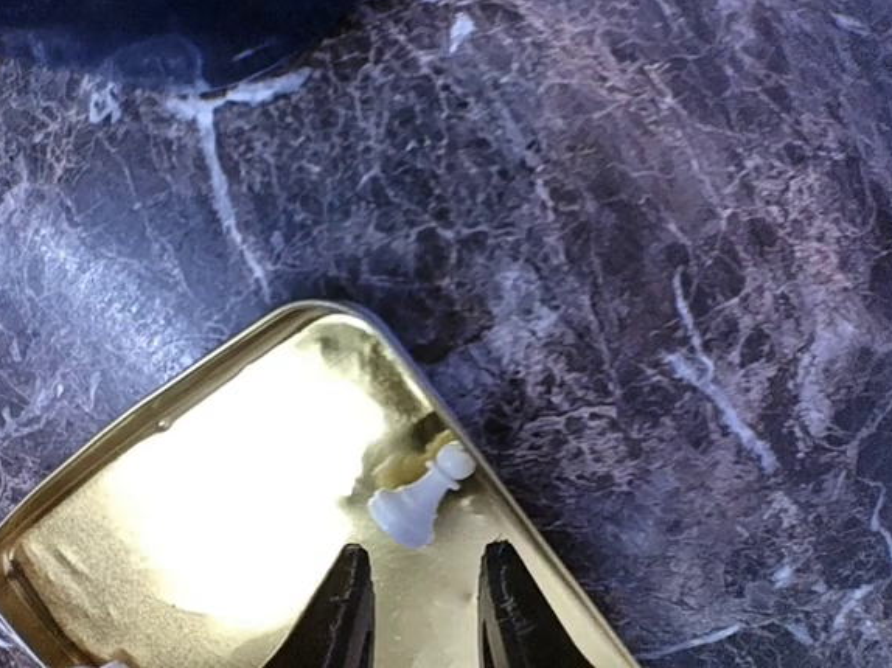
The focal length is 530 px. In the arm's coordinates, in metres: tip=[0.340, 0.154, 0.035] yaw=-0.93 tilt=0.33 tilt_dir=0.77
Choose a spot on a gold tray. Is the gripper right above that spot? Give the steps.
Gold tray: pixel (177, 547)
Going straight down, the gripper lands at: (429, 531)
Offset right in the picture ≈ -0.068 m
Offset up in the picture ≈ -0.017 m
Picture right, in the arm's axes = (cos(yaw), sin(yaw)) = (cos(-0.93), sin(-0.93)) = (0.598, -0.802)
Picture up, in the arm's axes = (-sin(yaw), cos(yaw)) = (0.802, 0.598)
Move = offset right · picture right + offset up · picture up = -0.068 · (0.598, -0.802) + (-0.017) · (0.802, 0.598) = (-0.054, 0.044) m
Target = tip + move = (0.340, 0.154) + (-0.054, 0.044) = (0.286, 0.198) m
Distance to move = √((-0.054)² + 0.044²) = 0.070 m
Lined up (within 0.02 m)? 0.070 ≥ 0.02, so no
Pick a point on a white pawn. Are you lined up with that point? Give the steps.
White pawn: pixel (404, 511)
Going straight down, the gripper lands at: (429, 531)
Offset right in the picture ≈ -0.006 m
Offset up in the picture ≈ 0.006 m
Picture right, in the arm's axes = (cos(yaw), sin(yaw)) = (cos(-0.93), sin(-0.93)) = (0.598, -0.802)
Picture up, in the arm's axes = (-sin(yaw), cos(yaw)) = (0.802, 0.598)
Move = offset right · picture right + offset up · picture up = -0.006 · (0.598, -0.802) + 0.006 · (0.802, 0.598) = (0.001, 0.008) m
Target = tip + move = (0.340, 0.154) + (0.001, 0.008) = (0.341, 0.162) m
Distance to move = √(0.001² + 0.008²) = 0.008 m
Lined up (within 0.02 m)? 0.008 < 0.02, so yes
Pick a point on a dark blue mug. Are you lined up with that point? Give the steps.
Dark blue mug: pixel (198, 6)
Going straight down, the gripper lands at: (429, 531)
Offset right in the picture ≈ -0.032 m
Offset up in the picture ≈ 0.098 m
Picture right, in the arm's axes = (cos(yaw), sin(yaw)) = (cos(-0.93), sin(-0.93)) = (0.598, -0.802)
Picture up, in the arm's axes = (-sin(yaw), cos(yaw)) = (0.802, 0.598)
Move = offset right · picture right + offset up · picture up = -0.032 · (0.598, -0.802) + 0.098 · (0.802, 0.598) = (0.059, 0.084) m
Target = tip + move = (0.340, 0.154) + (0.059, 0.084) = (0.399, 0.238) m
Distance to move = √(0.059² + 0.084²) = 0.103 m
Lined up (within 0.02 m)? 0.103 ≥ 0.02, so no
